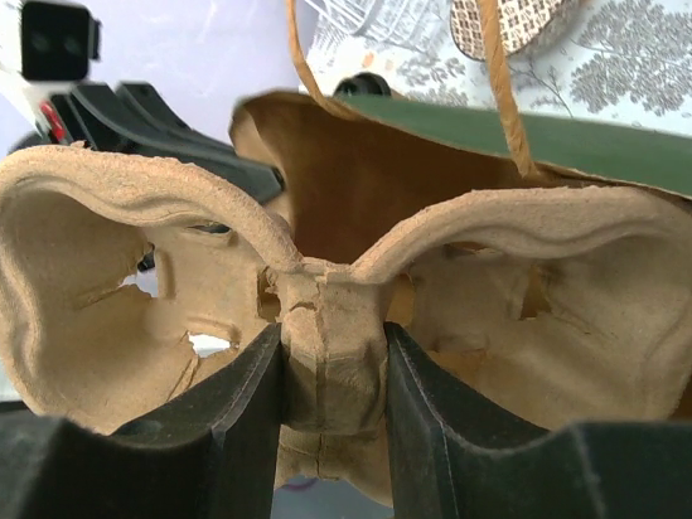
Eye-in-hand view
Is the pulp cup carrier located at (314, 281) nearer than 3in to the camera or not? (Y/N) N
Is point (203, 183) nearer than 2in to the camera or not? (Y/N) N
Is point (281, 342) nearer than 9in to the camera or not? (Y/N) Y
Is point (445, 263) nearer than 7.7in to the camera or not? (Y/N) Y
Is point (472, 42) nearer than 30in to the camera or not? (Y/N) Y
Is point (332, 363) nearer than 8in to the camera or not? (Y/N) Y
